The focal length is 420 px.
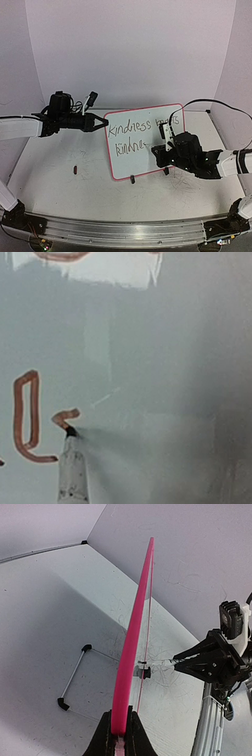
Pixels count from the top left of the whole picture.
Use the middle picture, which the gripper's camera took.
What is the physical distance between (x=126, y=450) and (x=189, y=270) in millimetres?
62

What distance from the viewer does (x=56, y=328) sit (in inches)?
4.92

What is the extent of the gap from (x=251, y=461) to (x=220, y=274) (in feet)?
0.201

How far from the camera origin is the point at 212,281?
0.113 metres

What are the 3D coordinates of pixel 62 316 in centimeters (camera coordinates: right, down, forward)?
(-1.9, -1.9, 12.3)

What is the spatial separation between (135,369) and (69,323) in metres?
0.024

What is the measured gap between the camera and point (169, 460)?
0.450 feet

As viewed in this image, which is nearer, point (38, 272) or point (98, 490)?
point (38, 272)

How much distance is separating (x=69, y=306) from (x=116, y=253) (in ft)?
0.069

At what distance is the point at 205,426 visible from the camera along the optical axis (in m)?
0.130

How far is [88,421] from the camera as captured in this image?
13.6cm

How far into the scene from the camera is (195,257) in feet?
0.364

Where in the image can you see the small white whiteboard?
(241,378)

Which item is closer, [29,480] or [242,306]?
[242,306]

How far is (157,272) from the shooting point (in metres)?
0.114

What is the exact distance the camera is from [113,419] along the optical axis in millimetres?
134

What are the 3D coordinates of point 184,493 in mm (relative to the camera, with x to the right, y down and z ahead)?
(21, 40, 141)

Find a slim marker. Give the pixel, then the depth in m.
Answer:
[73, 499], 0.108 m
